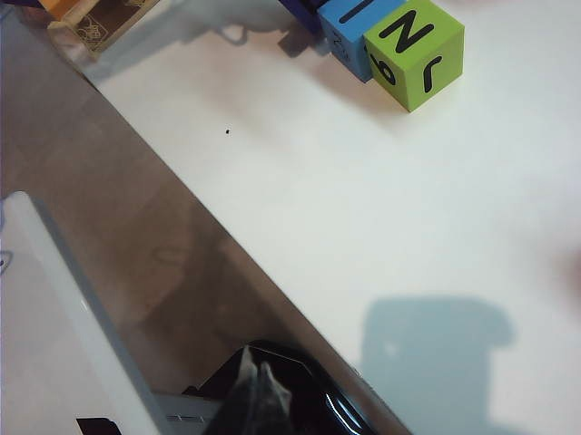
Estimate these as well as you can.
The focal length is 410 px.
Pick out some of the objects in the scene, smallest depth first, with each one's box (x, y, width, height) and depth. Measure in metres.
1. green letter cube: [365, 0, 99, 111]; 0.286 m
2. blue letter cube: [319, 0, 85, 82]; 0.317 m

